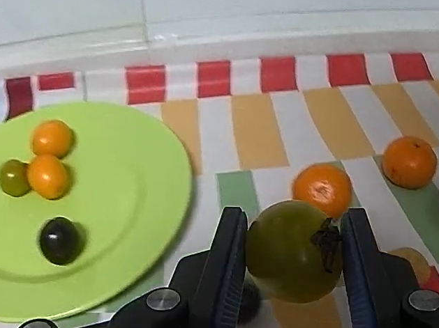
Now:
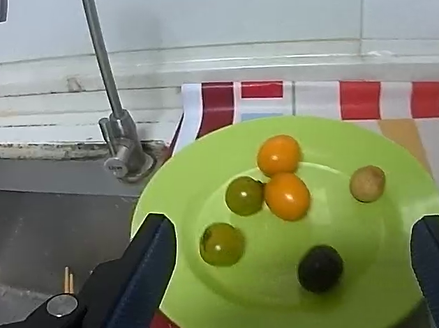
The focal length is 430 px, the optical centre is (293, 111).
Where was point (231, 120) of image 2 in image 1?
[30, 112]
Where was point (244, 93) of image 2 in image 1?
[41, 86]
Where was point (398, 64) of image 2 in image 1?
[182, 46]
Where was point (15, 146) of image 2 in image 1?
out of view
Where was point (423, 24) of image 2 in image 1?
[207, 4]
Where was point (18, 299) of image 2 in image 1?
out of view
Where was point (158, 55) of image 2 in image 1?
out of view
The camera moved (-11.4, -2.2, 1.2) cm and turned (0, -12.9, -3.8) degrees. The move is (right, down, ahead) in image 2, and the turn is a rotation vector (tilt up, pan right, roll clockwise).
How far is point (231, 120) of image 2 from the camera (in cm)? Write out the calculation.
Match in image 1: (30, 112)
Lens distortion: too large to triangulate
Estimated depth ≈ 41.5 cm
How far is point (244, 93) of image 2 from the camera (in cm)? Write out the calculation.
Match in image 1: (41, 86)
Lens distortion: too large to triangulate
Estimated depth ≈ 41.6 cm
